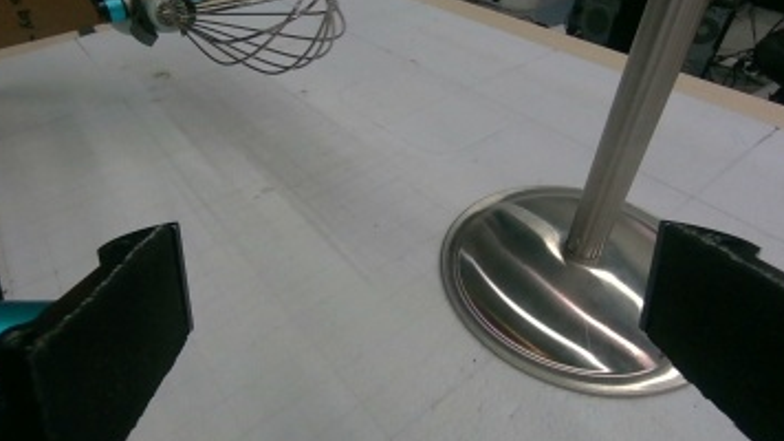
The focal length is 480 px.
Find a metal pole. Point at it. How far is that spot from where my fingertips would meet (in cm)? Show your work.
Where the fingertips would meet: pixel (401, 247), depth ≈ 11.2 cm
Metal pole: pixel (652, 58), depth ≈ 18.1 cm
Forward = object depth − fingertip depth = 18.1 − 11.2 = 6.9 cm
Right of the fingertips ≈ 10.2 cm
Down from the fingertips ≈ -6.8 cm
Straight-line distance = √(forward² + right² + down²) = √(6.9² + 10.2² + (-6.8)²) = 14.1 cm
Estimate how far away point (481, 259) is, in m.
0.27
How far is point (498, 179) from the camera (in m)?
0.32
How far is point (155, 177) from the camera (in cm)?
34.7
